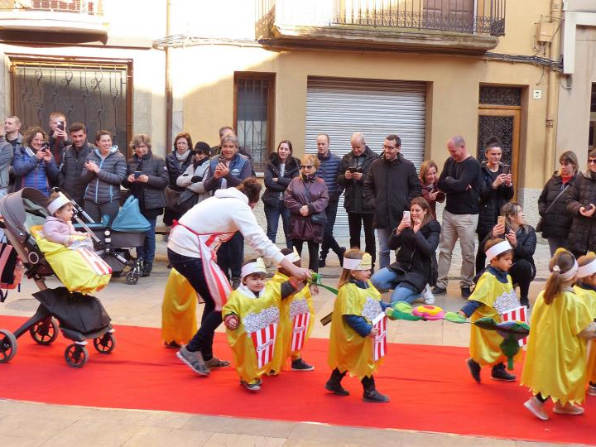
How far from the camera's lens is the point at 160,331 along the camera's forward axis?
8.19m

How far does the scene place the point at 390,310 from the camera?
6.18 meters

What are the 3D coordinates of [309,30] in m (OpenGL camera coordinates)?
(0.19, 3.35, -14.49)

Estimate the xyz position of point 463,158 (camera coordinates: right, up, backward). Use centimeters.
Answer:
(202, 79, -1009)

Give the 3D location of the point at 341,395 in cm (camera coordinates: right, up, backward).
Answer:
(33, -129, -625)

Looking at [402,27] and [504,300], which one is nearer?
[504,300]

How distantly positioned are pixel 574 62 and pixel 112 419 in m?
12.6

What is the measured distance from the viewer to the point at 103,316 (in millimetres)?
7201

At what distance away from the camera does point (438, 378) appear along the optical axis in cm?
671

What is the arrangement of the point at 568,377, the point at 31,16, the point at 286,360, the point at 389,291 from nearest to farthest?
the point at 568,377, the point at 286,360, the point at 389,291, the point at 31,16

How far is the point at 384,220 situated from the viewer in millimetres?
10323

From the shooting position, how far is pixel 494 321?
6.26m

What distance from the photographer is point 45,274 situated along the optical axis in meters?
7.17

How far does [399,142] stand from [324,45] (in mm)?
5088

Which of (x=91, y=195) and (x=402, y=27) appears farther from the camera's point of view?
(x=402, y=27)

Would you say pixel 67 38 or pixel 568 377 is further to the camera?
pixel 67 38

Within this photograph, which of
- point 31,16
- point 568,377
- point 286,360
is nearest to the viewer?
point 568,377

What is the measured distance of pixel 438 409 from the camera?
595 cm

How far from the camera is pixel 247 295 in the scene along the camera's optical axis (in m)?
6.32

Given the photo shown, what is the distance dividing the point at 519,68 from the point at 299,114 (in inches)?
170

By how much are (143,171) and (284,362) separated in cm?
519

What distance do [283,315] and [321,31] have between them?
8.87 meters

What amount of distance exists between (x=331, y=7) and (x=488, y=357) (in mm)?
9805
